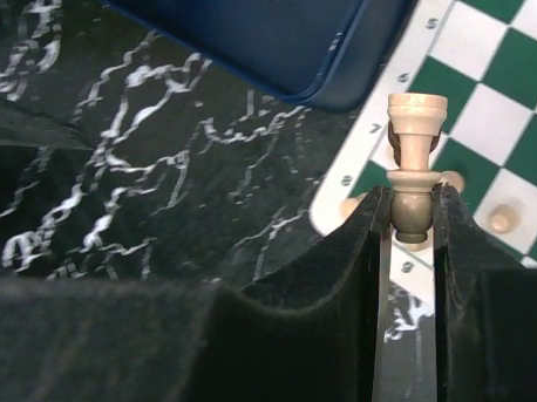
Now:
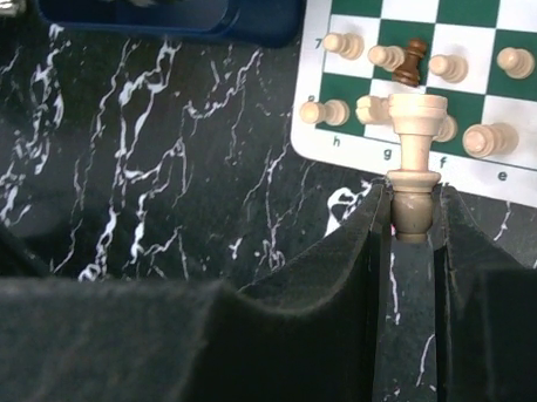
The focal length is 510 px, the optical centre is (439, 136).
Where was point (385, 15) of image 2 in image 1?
[454, 135]
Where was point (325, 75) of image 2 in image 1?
[370, 163]
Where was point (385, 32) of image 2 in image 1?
[448, 150]
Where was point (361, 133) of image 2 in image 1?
hidden
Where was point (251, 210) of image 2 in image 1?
[240, 256]
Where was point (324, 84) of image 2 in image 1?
[365, 171]
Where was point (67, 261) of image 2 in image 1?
[2, 217]
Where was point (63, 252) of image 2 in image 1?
[1, 206]
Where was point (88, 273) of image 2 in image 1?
[23, 240]
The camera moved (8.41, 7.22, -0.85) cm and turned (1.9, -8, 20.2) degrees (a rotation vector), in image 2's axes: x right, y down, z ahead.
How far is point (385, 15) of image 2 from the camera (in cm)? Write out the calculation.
In image 1: (454, 135)
Lens distortion: small
Without the rotation = (454, 135) rotated by (-1.9, 8, -20.2) degrees = (526, 134)
Parallax in x = 526 − 385 = 141 px
Pixels from centre = 526 − 439 = 87 px
Depth = (focal length × move right − pixels from centre × move ahead) / parallax = (510 × 8.41 − 87 × (-0.85)) / 141 = (4289.1 − (-73.95)) / 141 = 4363.05 / 141 = 30.9 cm
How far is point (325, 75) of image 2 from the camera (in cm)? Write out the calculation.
In image 1: (370, 163)
Lens distortion: small
Without the rotation = (370, 163) rotated by (-1.9, 8, -20.2) degrees = (456, 189)
Parallax in x = 456 − 325 = 131 px
Pixels from centre = 456 − 439 = 17 px
Depth = (focal length × move right − pixels from centre × move ahead) / parallax = (510 × 8.41 − 17 × (-0.85)) / 131 = (4289.1 − (-14.45)) / 131 = 4303.55 / 131 = 32.9 cm
